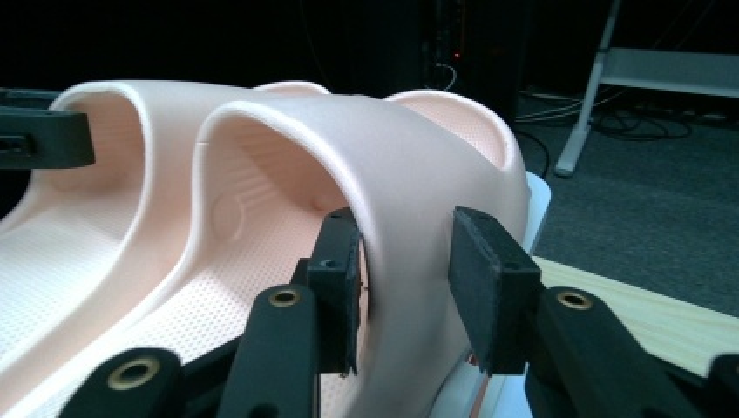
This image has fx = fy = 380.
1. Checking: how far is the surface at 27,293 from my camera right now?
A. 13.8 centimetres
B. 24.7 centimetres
A. 13.8 centimetres
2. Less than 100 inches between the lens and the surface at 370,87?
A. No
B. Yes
B. Yes
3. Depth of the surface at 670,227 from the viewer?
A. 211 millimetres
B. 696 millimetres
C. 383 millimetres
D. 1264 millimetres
D. 1264 millimetres
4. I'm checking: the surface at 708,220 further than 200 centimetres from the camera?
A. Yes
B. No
B. No
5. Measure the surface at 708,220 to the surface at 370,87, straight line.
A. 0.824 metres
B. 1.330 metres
B. 1.330 metres
